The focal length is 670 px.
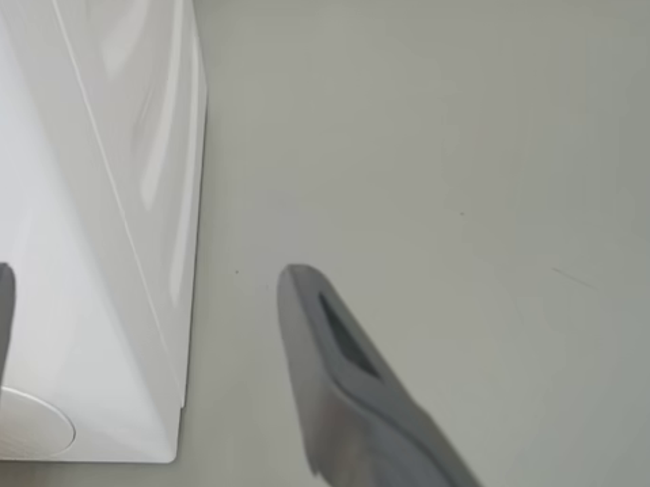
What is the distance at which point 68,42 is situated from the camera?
10.27 inches

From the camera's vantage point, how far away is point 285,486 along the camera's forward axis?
446 mm

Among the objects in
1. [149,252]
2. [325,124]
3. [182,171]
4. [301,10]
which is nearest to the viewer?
[149,252]

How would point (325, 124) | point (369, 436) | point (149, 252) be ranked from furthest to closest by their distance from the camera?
1. point (325, 124)
2. point (149, 252)
3. point (369, 436)

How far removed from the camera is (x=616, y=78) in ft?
2.38

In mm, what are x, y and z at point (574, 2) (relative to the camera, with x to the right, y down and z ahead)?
(262, -264, 823)

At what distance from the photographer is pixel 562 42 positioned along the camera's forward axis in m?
0.77

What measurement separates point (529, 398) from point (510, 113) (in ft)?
1.00

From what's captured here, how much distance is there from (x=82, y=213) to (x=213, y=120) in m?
0.47

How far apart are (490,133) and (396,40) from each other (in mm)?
191

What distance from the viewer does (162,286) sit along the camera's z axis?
1.393ft

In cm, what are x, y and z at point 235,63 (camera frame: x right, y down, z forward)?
(-10.4, -21.6, 80.3)

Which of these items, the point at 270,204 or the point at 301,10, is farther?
the point at 301,10

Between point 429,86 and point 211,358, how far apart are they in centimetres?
38.4

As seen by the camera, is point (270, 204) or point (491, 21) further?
point (491, 21)

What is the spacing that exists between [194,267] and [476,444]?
9.60 inches

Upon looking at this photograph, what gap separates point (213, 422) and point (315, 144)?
315 millimetres

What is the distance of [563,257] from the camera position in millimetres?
578

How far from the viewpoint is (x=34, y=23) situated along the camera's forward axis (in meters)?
0.22

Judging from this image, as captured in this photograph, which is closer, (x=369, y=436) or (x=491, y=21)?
(x=369, y=436)

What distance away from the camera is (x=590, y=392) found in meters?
0.50

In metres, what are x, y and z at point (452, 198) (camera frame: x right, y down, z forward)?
(0.104, -0.038, 0.624)

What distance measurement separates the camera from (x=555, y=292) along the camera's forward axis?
554 mm
